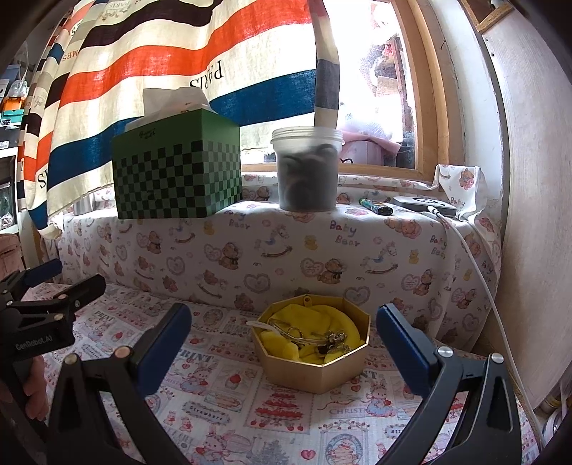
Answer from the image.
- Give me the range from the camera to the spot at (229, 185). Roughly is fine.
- Around 31 centimeters.
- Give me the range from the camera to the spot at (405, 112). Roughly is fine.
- Around 37 centimeters.
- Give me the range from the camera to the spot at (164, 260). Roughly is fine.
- Around 31 centimeters.
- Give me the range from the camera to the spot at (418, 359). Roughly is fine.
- Around 6 centimeters.
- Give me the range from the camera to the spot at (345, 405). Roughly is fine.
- Around 15 centimeters.
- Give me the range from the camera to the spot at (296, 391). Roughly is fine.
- Around 17 centimeters.
